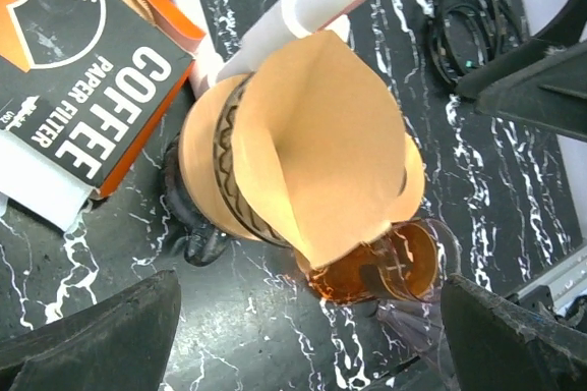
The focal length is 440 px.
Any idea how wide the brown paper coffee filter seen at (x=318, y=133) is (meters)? About 0.099 m
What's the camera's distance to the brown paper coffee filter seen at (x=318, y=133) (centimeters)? About 28.1 cm
